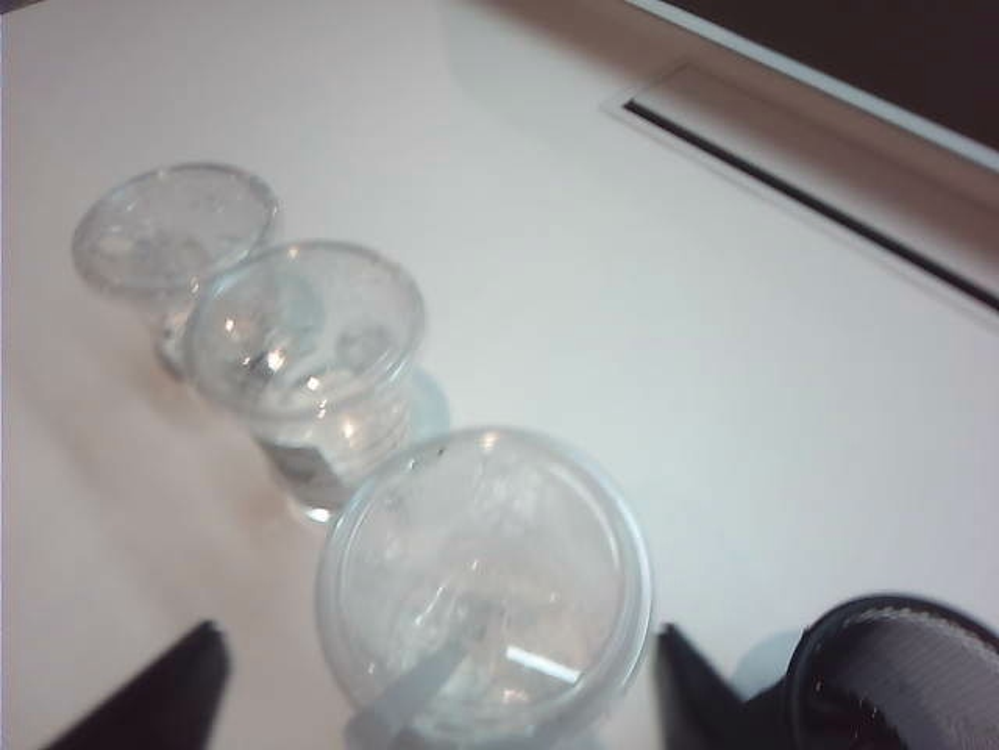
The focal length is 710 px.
**Question:** The white straw at (409, 697): left or right of the hand?
**Answer:** left

**Question:** Along the gripper's pointing direction, how far is the fingertip plane from the white straw at (409, 697)? Report lengths in mm.
**Answer:** 48 millimeters

**Question:** What's the distance from the claw tips to the large coffee cup at (486, 580)? Report lengths in mm.
**Answer:** 100 millimeters

**Question:** quick one: wrist camera frame, up or down for the fingers to point at the white straw at (409, 697)
**Answer:** down

